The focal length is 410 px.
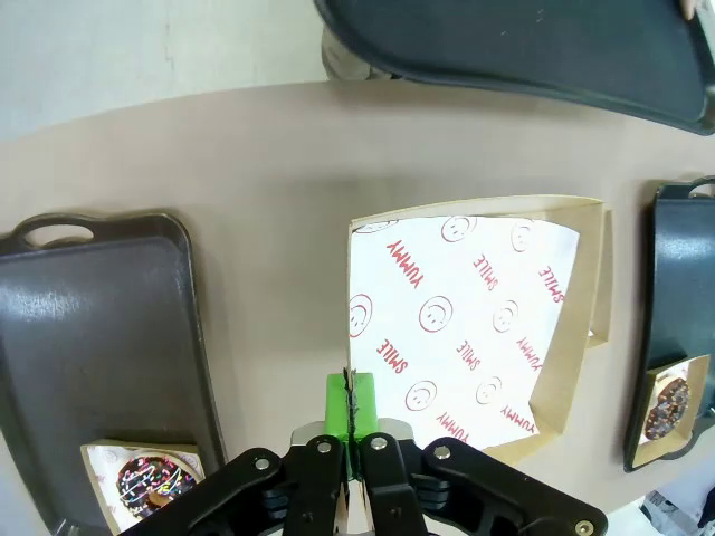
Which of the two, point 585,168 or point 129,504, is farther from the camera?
point 585,168

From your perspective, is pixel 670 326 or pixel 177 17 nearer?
pixel 670 326

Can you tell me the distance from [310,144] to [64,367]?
33.2 centimetres

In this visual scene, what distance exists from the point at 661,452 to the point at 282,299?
0.561 metres

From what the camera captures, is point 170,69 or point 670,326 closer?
point 670,326

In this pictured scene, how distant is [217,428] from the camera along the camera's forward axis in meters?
0.352

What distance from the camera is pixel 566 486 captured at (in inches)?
17.14

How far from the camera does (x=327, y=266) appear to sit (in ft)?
1.157

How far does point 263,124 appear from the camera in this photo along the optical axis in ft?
1.076

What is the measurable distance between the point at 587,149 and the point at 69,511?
748 millimetres

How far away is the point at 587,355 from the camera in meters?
0.404

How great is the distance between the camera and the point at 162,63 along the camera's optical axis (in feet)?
3.435

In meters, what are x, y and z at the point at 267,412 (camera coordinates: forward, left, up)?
(0.365, 0.085, -0.133)

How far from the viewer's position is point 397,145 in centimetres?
34.5

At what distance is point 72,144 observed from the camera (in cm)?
30.5

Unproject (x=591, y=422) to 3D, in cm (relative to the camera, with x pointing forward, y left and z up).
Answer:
(42.2, -29.4, -18.7)

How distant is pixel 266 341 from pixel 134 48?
1204 mm
